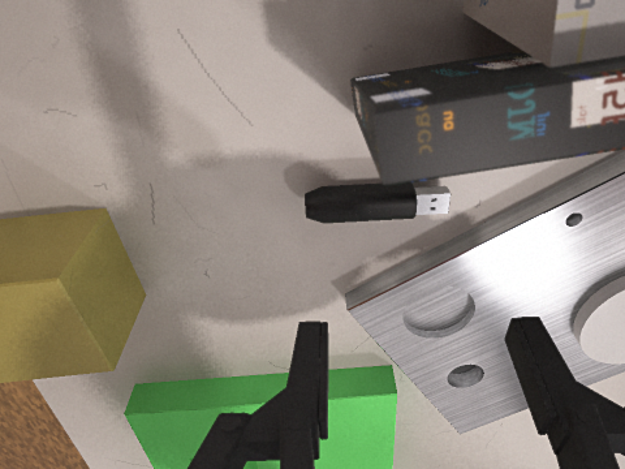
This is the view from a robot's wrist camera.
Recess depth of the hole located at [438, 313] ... 0.4 centimeters
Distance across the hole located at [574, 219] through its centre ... 0.6 centimeters
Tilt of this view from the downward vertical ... 35°
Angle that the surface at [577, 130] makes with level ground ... 13°
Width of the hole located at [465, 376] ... 1.7 centimeters
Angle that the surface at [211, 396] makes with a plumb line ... 0°
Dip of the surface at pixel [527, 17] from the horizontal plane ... 90°
